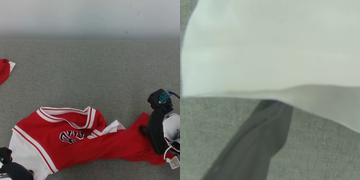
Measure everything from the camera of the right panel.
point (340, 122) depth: 11cm
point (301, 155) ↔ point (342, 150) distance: 2cm
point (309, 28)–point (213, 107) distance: 5cm
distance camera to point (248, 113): 12cm
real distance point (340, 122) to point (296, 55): 4cm
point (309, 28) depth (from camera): 10cm
